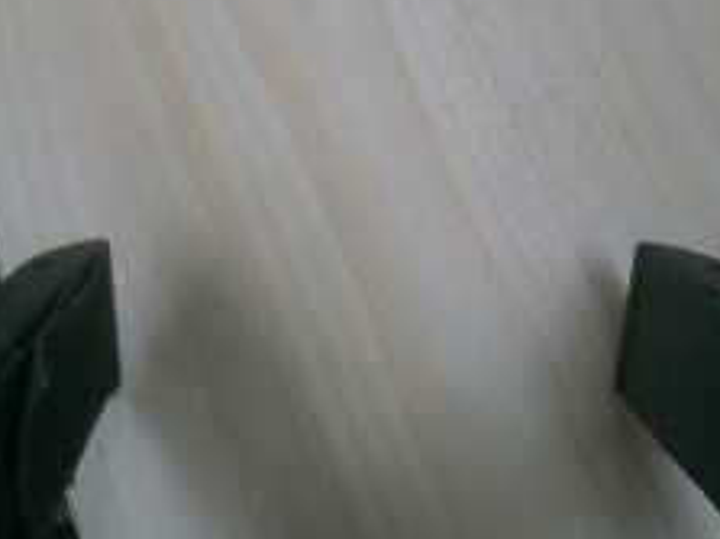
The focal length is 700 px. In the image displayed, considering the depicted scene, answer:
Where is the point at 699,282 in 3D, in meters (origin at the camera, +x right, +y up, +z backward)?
(0.036, -0.001, -0.079)

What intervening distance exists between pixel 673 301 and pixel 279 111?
0.063m

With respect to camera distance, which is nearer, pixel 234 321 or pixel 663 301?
pixel 663 301

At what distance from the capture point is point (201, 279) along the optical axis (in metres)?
0.108

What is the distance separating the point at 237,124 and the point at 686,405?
74 mm

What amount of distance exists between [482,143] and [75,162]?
65mm

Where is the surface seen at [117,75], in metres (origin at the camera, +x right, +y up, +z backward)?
(-0.040, 0.032, -0.112)

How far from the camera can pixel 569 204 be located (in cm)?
11.0

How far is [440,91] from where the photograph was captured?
4.42 inches

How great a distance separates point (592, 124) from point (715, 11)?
0.028 metres

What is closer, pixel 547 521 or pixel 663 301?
pixel 663 301

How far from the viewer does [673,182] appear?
111mm

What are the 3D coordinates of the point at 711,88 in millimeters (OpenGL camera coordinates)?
(55, 28, -113)

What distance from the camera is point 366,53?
0.370 feet

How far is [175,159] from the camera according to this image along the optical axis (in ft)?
0.361

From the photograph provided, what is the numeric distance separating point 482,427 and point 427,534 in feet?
0.056

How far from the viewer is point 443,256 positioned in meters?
0.109

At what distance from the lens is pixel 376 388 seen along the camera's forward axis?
0.349 feet

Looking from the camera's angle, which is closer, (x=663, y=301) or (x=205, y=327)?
(x=663, y=301)

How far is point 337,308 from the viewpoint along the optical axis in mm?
108

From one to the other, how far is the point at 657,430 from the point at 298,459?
0.159ft
